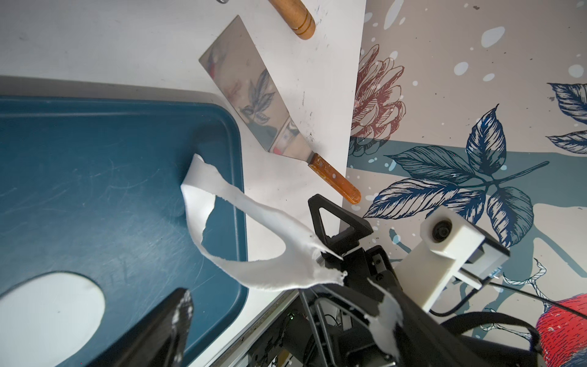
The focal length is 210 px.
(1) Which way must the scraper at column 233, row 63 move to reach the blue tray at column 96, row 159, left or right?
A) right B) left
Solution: B
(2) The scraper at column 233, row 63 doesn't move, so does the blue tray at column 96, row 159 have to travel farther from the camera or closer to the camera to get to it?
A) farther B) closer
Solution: A
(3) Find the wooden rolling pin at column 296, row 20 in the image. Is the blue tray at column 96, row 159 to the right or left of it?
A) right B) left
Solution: B
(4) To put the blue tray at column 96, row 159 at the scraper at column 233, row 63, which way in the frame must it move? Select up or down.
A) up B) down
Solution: A
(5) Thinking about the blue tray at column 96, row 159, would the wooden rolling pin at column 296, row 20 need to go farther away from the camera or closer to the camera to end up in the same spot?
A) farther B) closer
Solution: B
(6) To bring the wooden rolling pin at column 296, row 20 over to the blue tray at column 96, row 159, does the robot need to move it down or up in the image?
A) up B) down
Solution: B
